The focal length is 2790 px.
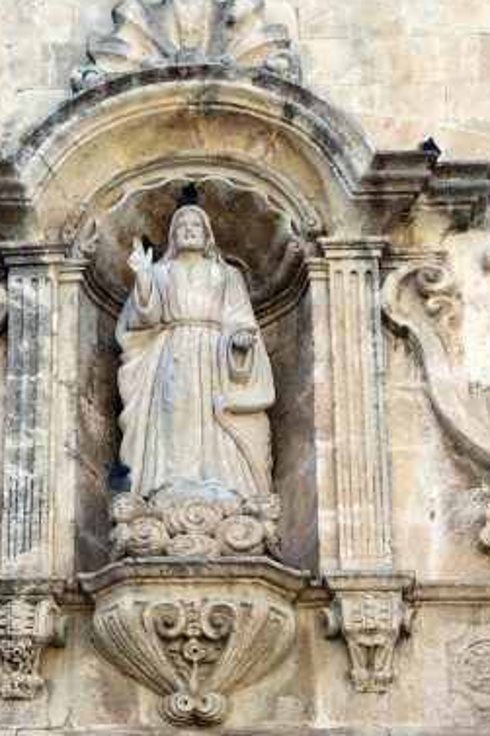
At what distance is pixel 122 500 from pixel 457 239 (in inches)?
80.8

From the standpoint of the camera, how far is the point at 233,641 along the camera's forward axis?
1089cm

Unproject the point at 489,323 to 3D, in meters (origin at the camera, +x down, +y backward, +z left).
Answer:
(-0.19, -11.98, -1.04)

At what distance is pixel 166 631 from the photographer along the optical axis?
10846mm

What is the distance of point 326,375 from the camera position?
11.7 m

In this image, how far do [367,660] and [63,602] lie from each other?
1.24 meters

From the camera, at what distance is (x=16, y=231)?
39.5ft

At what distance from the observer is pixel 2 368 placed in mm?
11837

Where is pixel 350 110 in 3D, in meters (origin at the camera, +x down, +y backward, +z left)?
(-1.15, -12.53, -0.47)

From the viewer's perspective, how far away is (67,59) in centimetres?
1264

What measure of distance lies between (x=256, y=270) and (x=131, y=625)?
2157 millimetres

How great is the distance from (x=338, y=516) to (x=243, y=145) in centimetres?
189

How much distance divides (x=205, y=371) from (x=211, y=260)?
0.64 m

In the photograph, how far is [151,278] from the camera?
38.9 ft

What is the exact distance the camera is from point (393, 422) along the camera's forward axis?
11708 millimetres

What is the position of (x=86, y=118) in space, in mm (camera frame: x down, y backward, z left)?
(-1080, -12126, 685)

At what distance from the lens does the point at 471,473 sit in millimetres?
11565

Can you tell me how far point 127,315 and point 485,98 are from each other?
197 cm
